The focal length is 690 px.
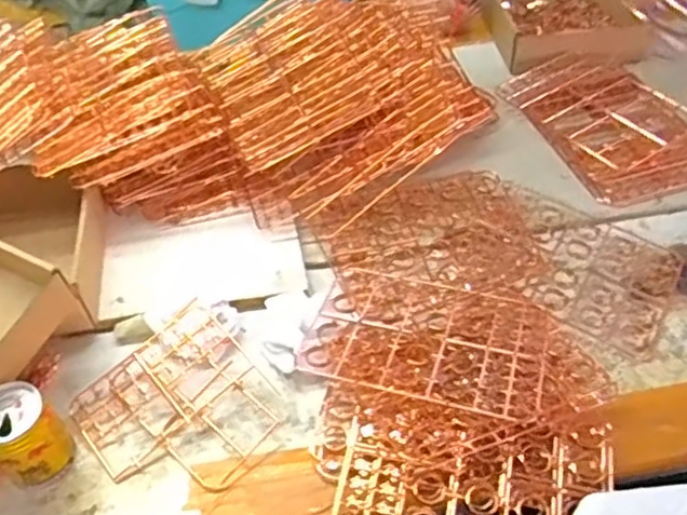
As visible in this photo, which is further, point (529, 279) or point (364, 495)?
point (529, 279)

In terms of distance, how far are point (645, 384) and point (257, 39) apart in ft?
1.953

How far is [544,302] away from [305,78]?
37.1 centimetres

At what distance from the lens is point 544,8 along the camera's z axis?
108.6 cm

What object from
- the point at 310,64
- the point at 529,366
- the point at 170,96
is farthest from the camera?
the point at 310,64

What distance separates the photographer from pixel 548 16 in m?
1.084

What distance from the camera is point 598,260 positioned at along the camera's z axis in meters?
0.759

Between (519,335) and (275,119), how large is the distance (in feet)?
1.161

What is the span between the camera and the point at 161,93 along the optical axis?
726 millimetres

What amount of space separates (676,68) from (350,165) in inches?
18.71

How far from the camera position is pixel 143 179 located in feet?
2.697

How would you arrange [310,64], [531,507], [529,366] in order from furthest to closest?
[310,64], [529,366], [531,507]

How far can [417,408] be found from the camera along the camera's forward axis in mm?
614

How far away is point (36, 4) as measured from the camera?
1.968 metres

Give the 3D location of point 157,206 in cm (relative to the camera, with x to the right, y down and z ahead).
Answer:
(-22.2, -6.0, 82.3)

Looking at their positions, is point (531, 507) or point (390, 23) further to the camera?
point (390, 23)

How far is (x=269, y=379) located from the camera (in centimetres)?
69.0

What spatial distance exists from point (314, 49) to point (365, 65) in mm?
98

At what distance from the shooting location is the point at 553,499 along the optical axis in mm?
580

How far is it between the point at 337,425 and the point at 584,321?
0.920 ft

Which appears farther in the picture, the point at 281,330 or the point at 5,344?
the point at 281,330

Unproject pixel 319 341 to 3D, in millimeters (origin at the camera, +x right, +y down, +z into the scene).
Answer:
(-24, 83, 673)

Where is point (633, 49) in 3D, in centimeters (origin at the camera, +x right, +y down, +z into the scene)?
(40.5, -29.0, 98.1)
